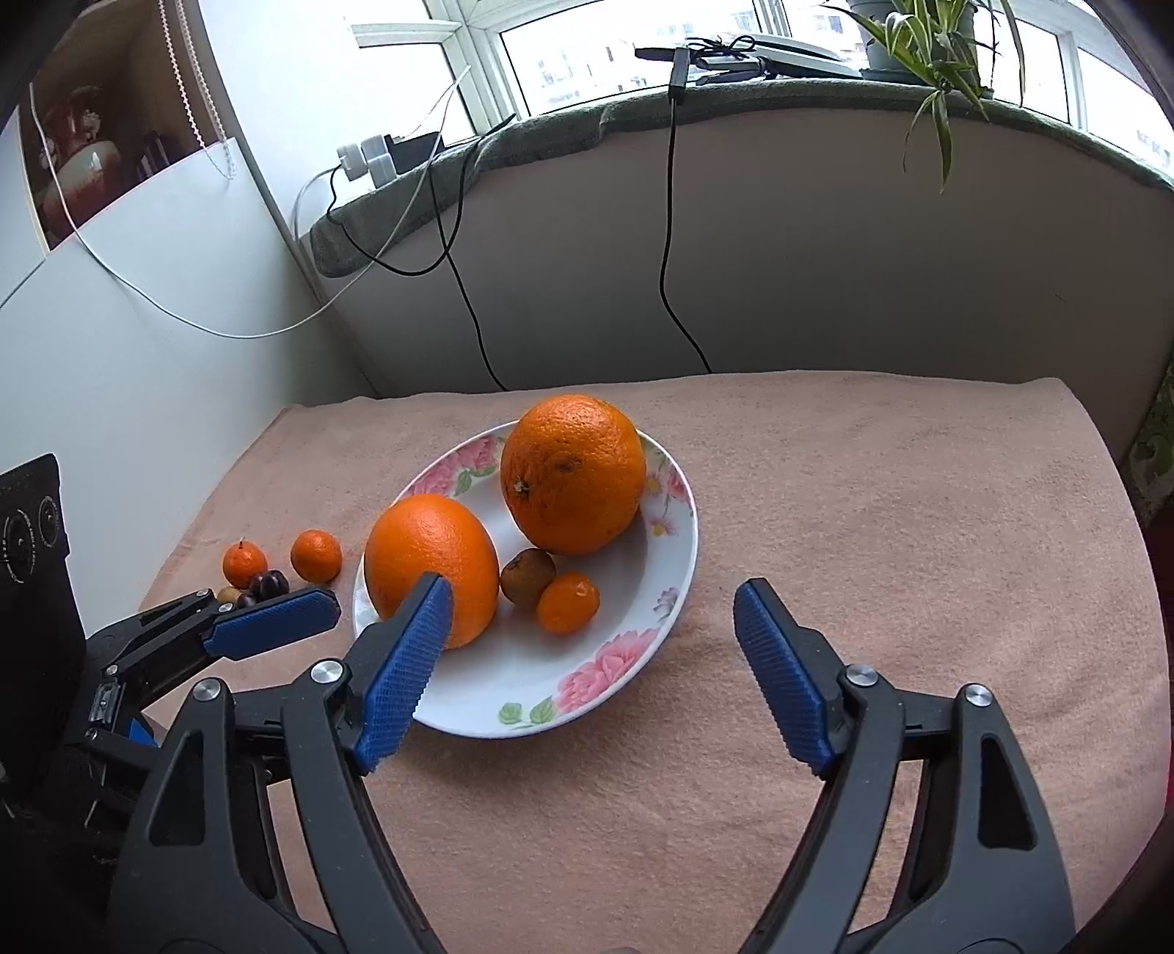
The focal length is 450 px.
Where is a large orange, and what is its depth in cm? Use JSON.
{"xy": [572, 459], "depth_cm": 18.1}
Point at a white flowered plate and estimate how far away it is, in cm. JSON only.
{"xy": [519, 680], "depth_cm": 17.4}
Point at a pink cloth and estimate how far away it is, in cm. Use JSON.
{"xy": [955, 531], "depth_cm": 16.4}
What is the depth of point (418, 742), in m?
0.170
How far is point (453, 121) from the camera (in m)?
0.826
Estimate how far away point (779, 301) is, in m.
0.365
